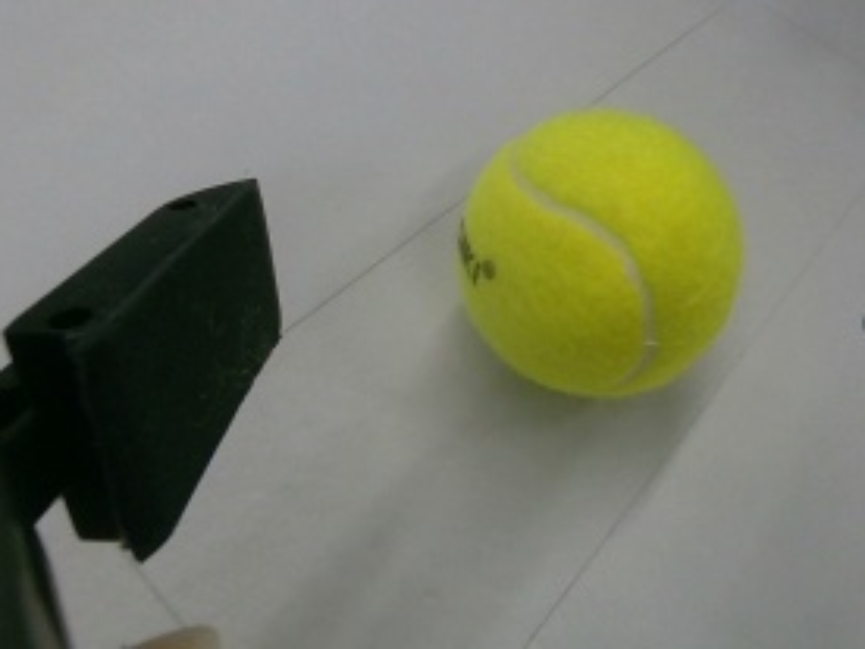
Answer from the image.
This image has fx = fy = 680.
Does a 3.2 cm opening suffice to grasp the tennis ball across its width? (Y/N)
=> N.
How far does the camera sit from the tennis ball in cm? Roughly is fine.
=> 13
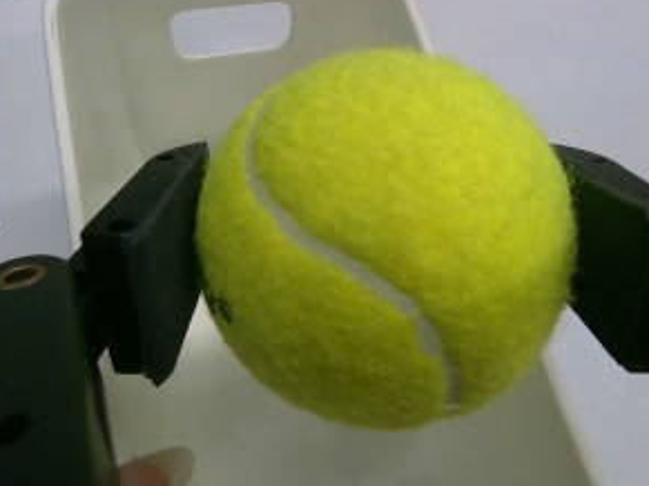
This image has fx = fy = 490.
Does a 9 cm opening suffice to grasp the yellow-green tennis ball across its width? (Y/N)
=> Y.
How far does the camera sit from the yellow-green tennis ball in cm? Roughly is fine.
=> 5
